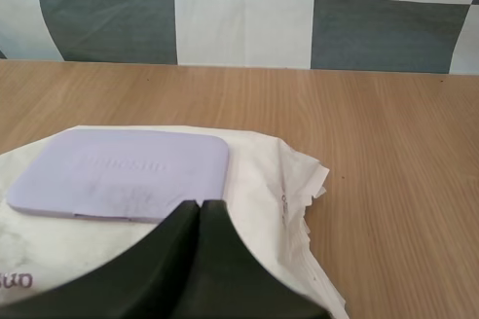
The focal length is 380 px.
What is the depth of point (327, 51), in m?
0.428
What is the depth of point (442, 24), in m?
0.393
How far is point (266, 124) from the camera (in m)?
0.354
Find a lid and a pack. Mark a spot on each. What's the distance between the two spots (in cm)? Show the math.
Lid: at (123, 174), depth ≈ 19.7 cm
Pack: at (263, 196), depth ≈ 19.5 cm
Gap across the image ≈ 7.4 cm
Depth gap = 19.7 − 19.5 = 0.2 cm
Straight-line distance = √(gap across the image² + depth gap²) = √(7.4² + 0.2²) = 7.4 cm
